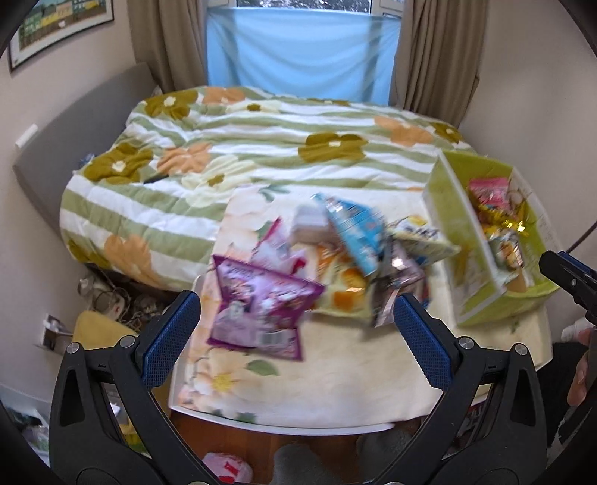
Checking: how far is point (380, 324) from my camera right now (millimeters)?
That's 236 millimeters.

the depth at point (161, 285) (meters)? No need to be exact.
Estimated at 0.65 meters.

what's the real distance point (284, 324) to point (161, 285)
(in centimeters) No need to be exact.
I get 61 centimeters.

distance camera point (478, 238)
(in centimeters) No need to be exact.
Roughly 24 centimeters from the viewpoint.

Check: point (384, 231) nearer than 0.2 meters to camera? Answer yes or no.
no

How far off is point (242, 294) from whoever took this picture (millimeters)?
It's about 256 millimeters away.

